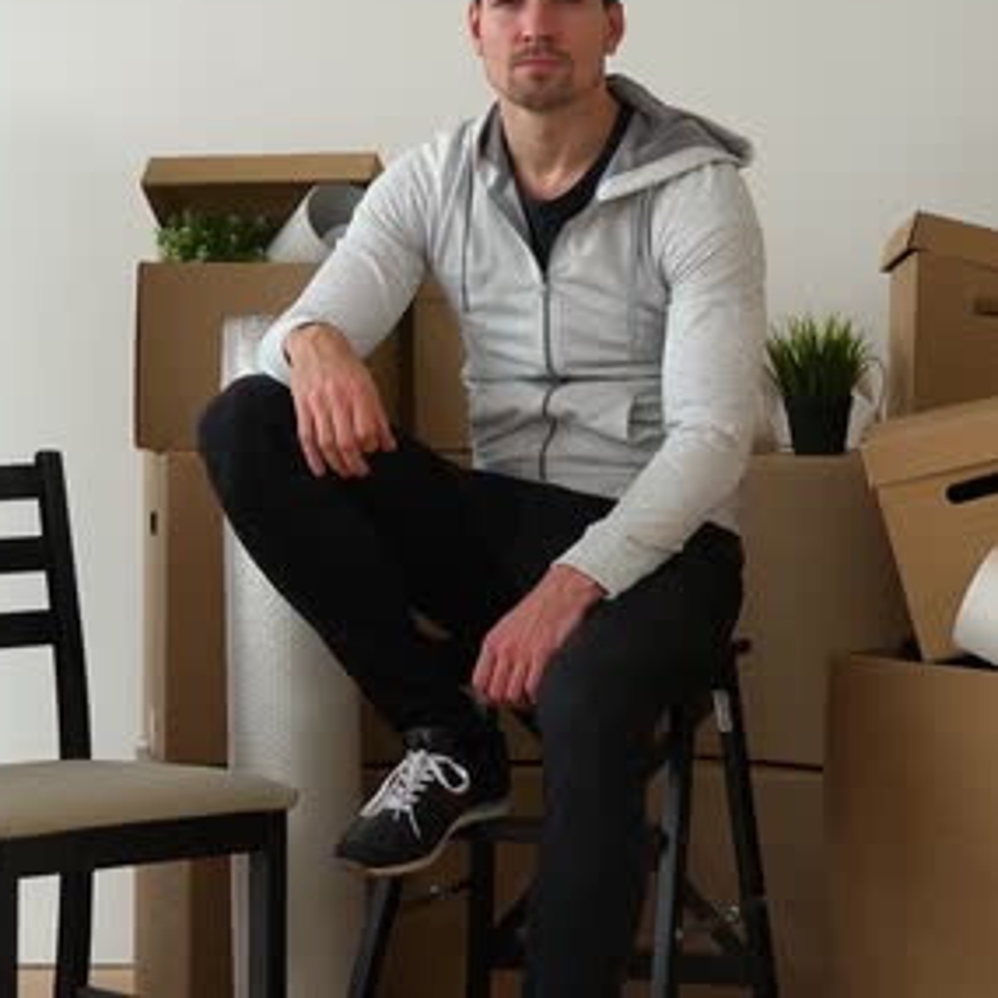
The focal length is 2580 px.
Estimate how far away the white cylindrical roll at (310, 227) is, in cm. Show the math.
Endpoints: (346, 182), (289, 263)
Actual span ≈ 12.3 cm
Span in the image = sqrt((346 - 289)^2 + (263 - 182)^2) = 99 px
Distance = focal length * actual span / span in the image = 2580 * 12.3 / 99 = 320.5 cm
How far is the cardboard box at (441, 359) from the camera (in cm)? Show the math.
Endpoints: (430, 282), (440, 451)
Actual span ≈ 20.6 cm
Span in the image = sqrt((440 - 430)^2 + (451 - 282)^2) = 169 px
Distance = focal length * actual span / span in the image = 2580 * 20.6 / 169 = 314.5 cm
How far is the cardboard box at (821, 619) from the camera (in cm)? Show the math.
Endpoints: (815, 457), (815, 768)
Actual span ≈ 36.4 cm
Span in the image = 768 - 457 = 311 px
Distance = focal length * actual span / span in the image = 2580 * 36.4 / 311 = 302.0 cm
